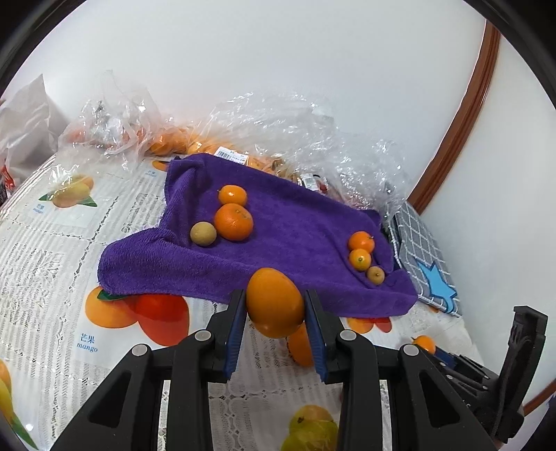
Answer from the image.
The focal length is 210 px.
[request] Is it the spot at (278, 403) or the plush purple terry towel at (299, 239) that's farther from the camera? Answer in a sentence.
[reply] The plush purple terry towel at (299, 239) is further away.
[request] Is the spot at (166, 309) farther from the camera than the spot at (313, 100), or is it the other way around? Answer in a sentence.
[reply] The spot at (313, 100) is farther.
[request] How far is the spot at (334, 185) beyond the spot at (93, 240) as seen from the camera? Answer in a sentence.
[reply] The spot at (334, 185) sits 27.1cm further back.
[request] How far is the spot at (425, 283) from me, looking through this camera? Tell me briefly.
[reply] About 33.5cm from the camera.
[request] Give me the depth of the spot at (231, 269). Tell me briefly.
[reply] 15.7cm.
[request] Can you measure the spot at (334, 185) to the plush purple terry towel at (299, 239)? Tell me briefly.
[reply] roughly 19.3cm
